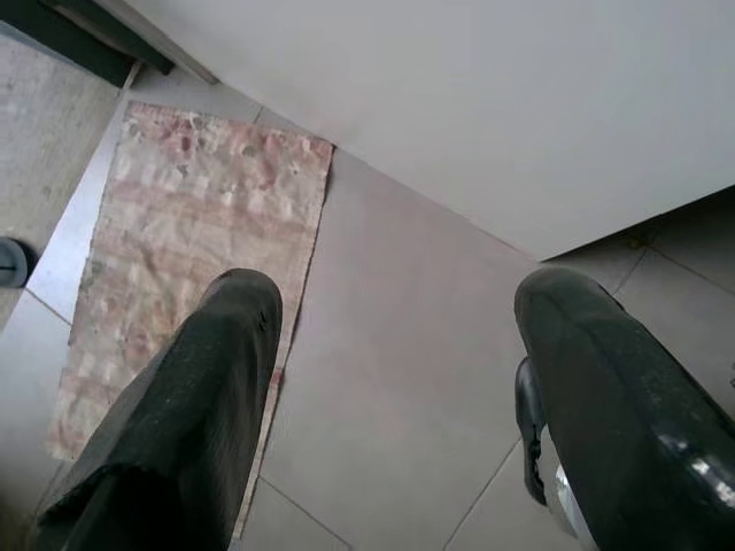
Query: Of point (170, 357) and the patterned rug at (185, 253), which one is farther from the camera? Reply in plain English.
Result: The patterned rug at (185, 253), I'd say.
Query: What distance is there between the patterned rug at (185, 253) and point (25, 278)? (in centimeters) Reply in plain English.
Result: approx 37.9 cm
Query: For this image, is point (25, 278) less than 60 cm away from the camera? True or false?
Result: False
